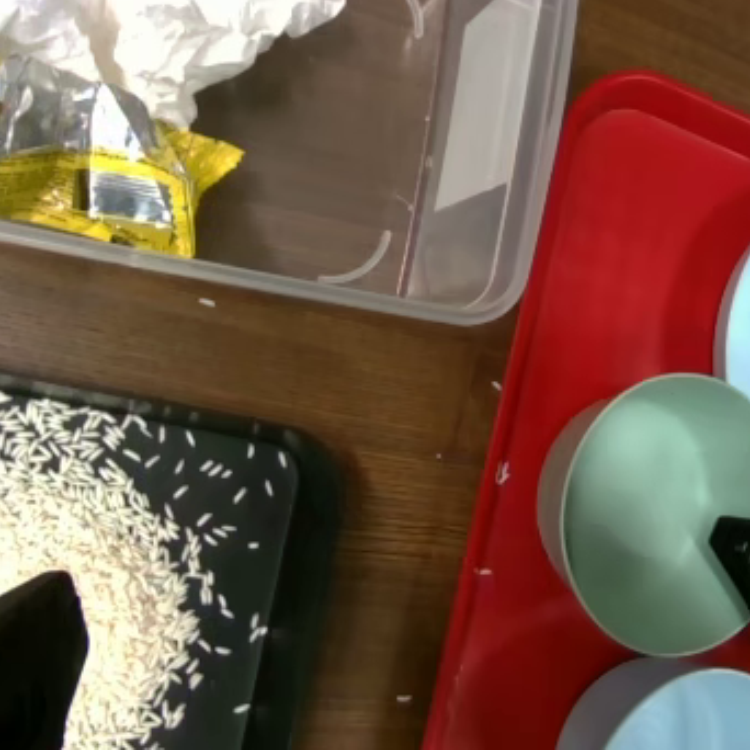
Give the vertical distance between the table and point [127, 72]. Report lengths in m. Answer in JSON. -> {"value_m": 0.05}
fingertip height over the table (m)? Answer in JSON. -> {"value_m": 0.21}
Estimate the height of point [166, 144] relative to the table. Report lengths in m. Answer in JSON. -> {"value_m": 0.04}
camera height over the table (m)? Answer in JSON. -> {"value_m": 0.30}
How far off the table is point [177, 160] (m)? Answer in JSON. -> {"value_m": 0.04}
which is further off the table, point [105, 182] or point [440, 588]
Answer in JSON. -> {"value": "point [105, 182]"}
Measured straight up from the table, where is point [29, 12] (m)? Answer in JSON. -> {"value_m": 0.06}
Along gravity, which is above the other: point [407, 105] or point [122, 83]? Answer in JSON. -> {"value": "point [122, 83]"}
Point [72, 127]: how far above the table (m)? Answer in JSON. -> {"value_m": 0.04}
